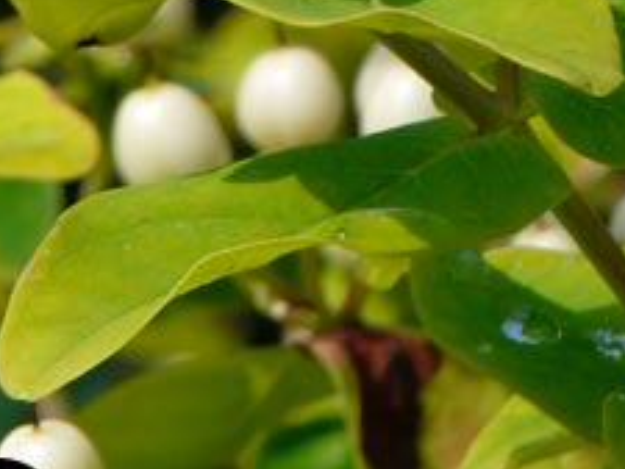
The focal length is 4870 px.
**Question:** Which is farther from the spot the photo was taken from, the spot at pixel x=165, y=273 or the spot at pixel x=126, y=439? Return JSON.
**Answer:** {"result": "spot at pixel x=126, y=439"}

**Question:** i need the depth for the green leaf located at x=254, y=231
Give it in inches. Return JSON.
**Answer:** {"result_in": 16.4}

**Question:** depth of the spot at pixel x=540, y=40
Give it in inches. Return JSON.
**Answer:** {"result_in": 15.8}

